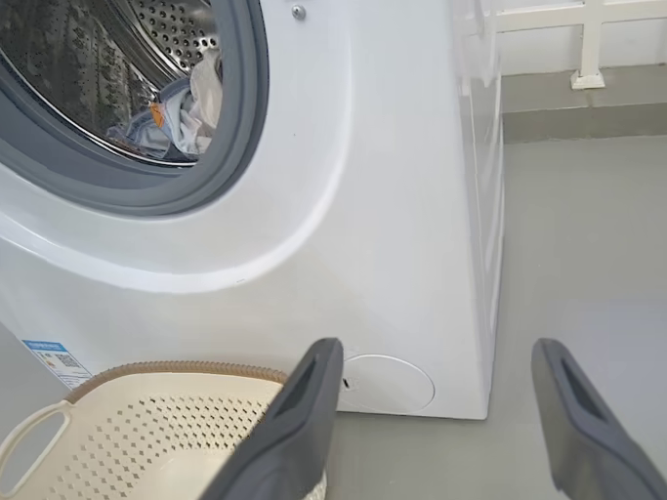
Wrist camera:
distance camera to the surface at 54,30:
0.598 m
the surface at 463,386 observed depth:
0.441 m
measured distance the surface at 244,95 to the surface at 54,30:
0.382 m
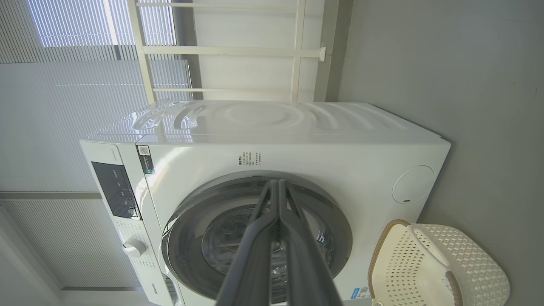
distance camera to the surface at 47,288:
1.454 m
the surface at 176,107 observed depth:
0.599 m
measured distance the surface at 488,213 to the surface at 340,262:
0.324 m
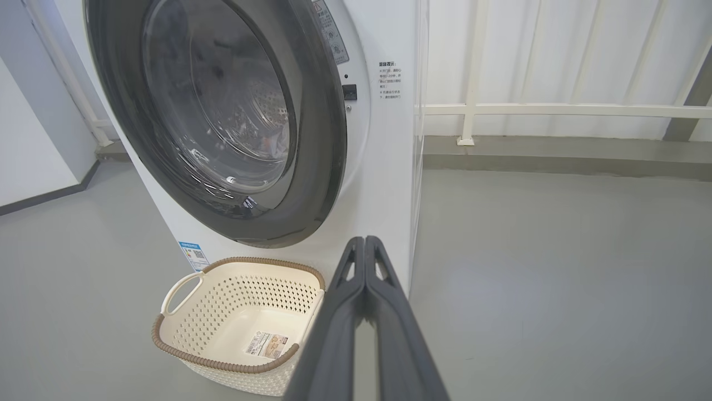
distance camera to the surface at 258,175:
0.476 m
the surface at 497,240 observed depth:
0.697 m
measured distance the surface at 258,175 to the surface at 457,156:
0.670 m
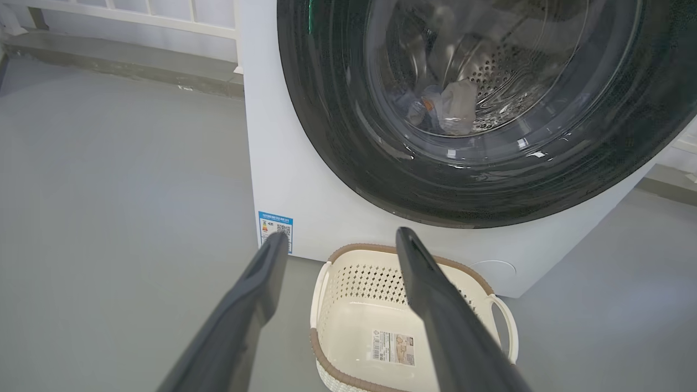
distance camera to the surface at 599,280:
0.646 m
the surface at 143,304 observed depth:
0.435 m
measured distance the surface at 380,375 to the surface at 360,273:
0.157 m
